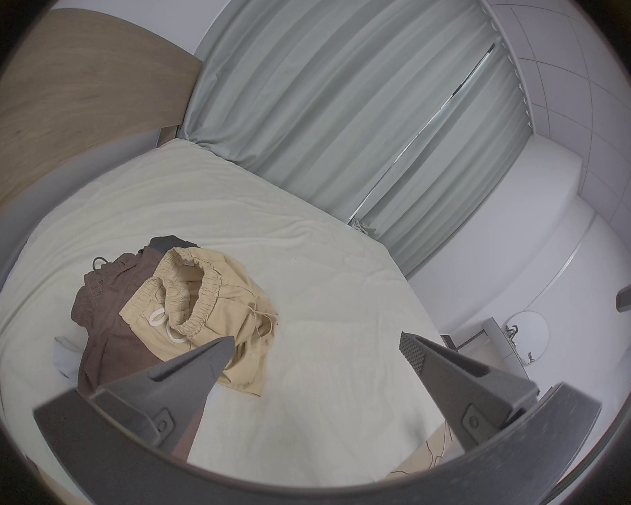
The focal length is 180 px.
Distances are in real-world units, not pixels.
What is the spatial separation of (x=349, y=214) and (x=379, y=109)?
33.19 inches

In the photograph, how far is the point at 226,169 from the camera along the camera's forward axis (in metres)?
0.880

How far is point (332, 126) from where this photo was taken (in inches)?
38.94

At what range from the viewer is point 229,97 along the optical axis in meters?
0.748

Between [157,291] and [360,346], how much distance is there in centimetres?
57.7

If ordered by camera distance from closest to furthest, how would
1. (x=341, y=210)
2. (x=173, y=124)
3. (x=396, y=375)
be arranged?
(x=396, y=375) → (x=173, y=124) → (x=341, y=210)

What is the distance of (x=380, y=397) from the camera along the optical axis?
42.9cm

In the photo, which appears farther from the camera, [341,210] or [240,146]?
[341,210]

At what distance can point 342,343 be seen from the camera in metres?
0.514

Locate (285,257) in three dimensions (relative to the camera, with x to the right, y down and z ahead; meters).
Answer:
(-0.112, 0.017, 0.656)

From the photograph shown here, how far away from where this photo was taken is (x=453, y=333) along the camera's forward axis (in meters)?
1.830

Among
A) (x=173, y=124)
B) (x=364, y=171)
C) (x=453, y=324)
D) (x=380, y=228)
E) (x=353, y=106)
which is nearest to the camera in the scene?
(x=173, y=124)

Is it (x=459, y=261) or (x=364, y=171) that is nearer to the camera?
(x=364, y=171)

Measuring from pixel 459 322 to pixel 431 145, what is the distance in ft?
6.713

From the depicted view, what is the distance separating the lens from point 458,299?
5.821 ft

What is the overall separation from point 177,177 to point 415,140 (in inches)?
60.86

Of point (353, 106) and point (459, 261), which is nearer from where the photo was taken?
point (353, 106)

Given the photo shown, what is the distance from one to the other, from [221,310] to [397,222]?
1.757 metres

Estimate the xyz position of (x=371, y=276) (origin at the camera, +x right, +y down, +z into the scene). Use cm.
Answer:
(33.1, 14.3, 101.8)

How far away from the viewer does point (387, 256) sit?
5.302ft

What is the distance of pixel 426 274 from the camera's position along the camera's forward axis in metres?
2.082

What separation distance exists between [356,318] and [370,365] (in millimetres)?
178

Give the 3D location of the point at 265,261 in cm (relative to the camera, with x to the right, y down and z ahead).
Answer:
(-16.4, 2.9, 57.2)
